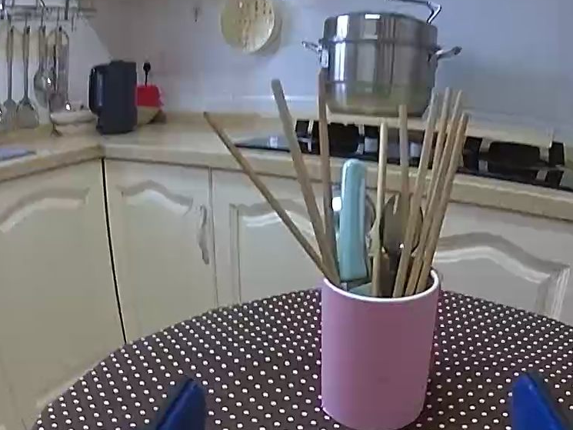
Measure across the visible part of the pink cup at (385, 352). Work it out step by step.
True span ≈ 7.6 cm
Endpoints: (321, 352), (431, 352)
Span in the image = 431 - 321 = 110 px
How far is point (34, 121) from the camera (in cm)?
136.9
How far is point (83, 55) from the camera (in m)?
1.505
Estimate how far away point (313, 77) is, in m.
1.451
